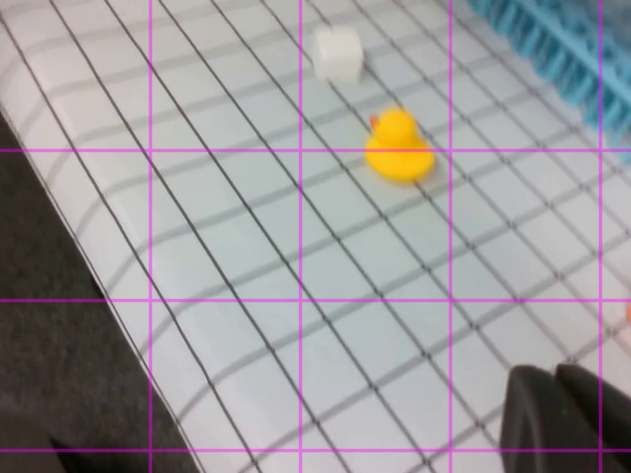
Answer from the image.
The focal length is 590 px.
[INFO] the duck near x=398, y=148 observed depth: 40.9 cm
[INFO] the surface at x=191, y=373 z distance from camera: 32.4 cm
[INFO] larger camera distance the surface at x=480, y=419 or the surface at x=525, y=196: the surface at x=525, y=196
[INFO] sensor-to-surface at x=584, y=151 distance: 47.4 cm
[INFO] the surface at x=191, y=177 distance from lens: 39.5 cm
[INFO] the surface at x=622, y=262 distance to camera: 41.7 cm
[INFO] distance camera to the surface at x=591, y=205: 44.2 cm
